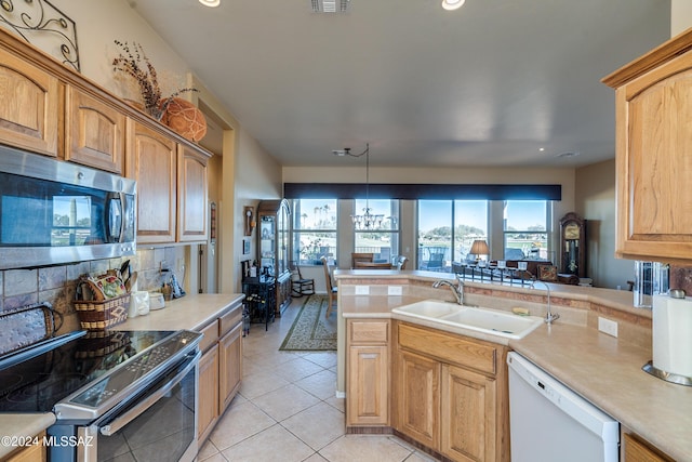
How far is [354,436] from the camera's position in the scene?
7.13 ft

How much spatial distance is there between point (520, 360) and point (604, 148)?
5.98 m

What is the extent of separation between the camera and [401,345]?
81.9 inches

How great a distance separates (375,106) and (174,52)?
2.12 meters

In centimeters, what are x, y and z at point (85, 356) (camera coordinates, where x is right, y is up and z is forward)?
(-119, -57, 137)

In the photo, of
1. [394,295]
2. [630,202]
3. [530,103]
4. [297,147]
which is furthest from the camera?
[297,147]

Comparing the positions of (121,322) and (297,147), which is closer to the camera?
(121,322)

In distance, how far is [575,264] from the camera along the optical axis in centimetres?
669

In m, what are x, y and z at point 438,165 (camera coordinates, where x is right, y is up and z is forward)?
(2.13, 1.52, 6.87)

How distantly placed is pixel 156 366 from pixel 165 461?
0.55 meters

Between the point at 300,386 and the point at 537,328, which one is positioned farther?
the point at 300,386

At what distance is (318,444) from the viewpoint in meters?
2.10

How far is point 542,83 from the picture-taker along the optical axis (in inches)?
120

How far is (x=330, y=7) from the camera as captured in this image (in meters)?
1.97

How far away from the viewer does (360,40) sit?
2367mm

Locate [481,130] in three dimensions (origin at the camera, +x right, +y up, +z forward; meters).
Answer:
(2.03, 1.51, 4.47)

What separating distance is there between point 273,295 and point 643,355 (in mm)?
4426

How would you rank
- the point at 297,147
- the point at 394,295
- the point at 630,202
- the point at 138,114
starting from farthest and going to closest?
the point at 297,147
the point at 394,295
the point at 138,114
the point at 630,202

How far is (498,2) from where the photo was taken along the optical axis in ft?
6.41

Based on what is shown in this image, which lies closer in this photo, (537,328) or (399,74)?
(537,328)

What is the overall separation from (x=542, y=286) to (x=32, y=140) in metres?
2.84

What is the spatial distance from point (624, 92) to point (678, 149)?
1.15ft

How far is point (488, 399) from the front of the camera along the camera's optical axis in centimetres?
167
